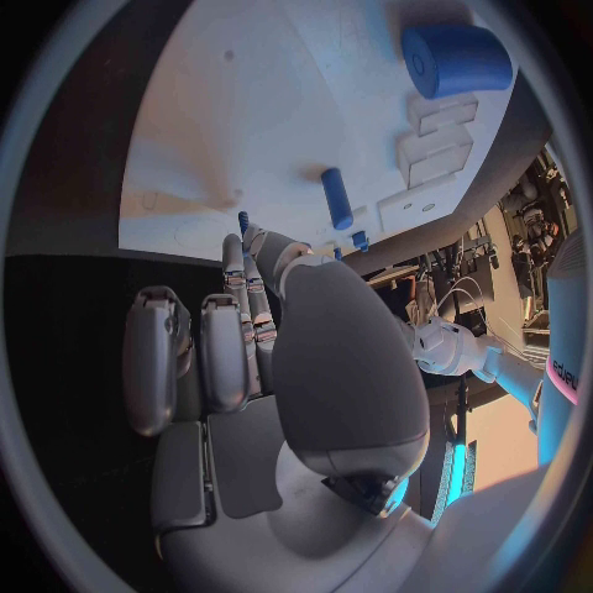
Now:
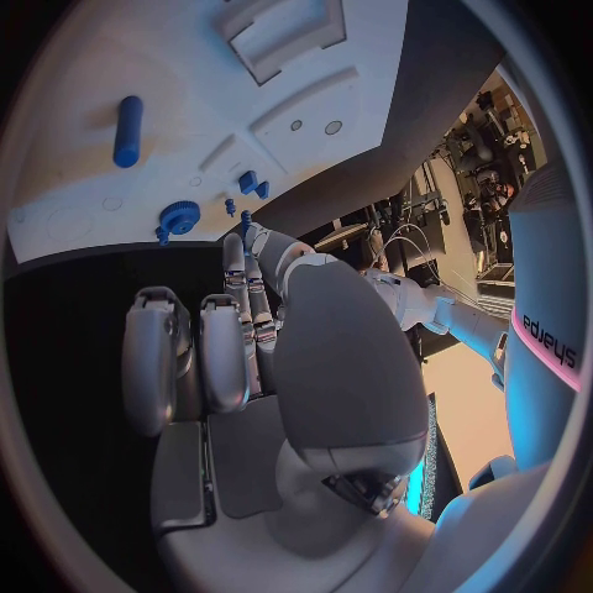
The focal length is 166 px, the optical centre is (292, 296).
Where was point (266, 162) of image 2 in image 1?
[375, 225]
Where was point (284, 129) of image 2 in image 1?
[399, 208]
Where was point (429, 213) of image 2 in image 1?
[479, 257]
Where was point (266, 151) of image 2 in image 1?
[379, 219]
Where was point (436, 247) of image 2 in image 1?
[486, 293]
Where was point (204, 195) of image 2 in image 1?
[319, 241]
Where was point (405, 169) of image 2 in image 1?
[464, 225]
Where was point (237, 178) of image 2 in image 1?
[352, 234]
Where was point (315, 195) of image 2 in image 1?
[391, 247]
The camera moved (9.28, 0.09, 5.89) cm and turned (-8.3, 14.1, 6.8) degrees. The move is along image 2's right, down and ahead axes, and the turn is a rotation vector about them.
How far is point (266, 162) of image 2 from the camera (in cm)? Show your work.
Match in image 1: (375, 225)
Lens distortion: too large to triangulate
Depth by eye: about 18.6 cm
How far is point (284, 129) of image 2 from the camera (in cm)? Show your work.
Match in image 1: (399, 208)
Lens distortion: too large to triangulate
Depth by eye: about 14.1 cm
